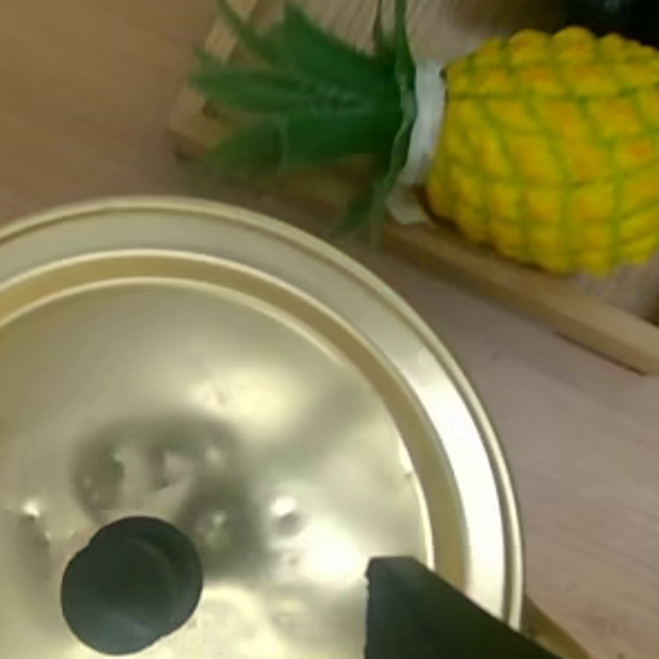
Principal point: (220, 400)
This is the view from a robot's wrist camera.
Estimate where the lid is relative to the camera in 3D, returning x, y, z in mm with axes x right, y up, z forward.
[-13, -1, 199]
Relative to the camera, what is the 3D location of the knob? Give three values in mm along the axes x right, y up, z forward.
[-17, -36, 172]
